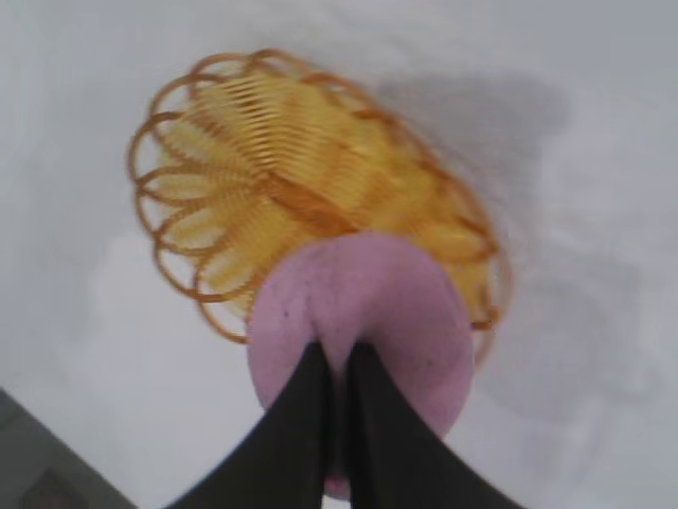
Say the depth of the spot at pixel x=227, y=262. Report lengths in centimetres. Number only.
26.3

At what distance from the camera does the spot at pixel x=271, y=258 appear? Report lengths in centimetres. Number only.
26.2

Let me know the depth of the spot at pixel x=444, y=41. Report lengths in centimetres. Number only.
25.4

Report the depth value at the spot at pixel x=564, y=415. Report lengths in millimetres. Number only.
263

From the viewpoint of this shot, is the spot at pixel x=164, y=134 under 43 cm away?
yes

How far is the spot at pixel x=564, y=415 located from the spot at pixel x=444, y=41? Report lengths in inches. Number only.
7.3

